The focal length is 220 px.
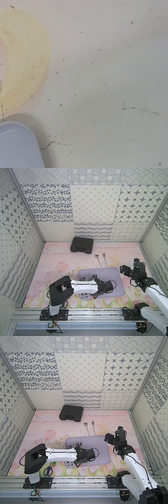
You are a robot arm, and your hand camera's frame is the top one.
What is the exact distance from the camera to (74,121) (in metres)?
0.24

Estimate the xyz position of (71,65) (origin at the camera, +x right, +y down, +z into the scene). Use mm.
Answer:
(-17, -20, 270)

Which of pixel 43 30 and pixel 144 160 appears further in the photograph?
pixel 43 30

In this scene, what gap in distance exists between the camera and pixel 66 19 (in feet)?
0.97

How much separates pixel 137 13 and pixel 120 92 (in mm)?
93

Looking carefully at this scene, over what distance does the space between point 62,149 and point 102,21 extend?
151mm

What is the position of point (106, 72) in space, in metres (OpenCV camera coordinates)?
(0.021, -0.011, 0.262)

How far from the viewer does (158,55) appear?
0.862ft

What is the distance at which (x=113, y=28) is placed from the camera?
0.28m

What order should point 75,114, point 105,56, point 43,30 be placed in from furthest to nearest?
point 43,30 → point 105,56 → point 75,114

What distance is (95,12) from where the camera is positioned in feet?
0.96

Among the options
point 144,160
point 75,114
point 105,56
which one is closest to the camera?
point 144,160

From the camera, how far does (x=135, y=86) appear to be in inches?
9.95

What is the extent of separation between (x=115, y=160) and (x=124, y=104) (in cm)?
5.5

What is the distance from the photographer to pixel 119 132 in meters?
0.24

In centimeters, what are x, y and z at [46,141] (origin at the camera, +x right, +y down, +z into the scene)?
(-4.2, 6.0, 23.9)

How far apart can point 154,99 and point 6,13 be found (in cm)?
22.4

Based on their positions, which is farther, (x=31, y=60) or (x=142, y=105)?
(x=31, y=60)

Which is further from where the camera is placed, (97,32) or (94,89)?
(97,32)

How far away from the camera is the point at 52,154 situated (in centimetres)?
23.3

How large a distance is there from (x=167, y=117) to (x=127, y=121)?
0.04 m

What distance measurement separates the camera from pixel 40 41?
28.9 cm

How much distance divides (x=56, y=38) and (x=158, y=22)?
0.11 metres
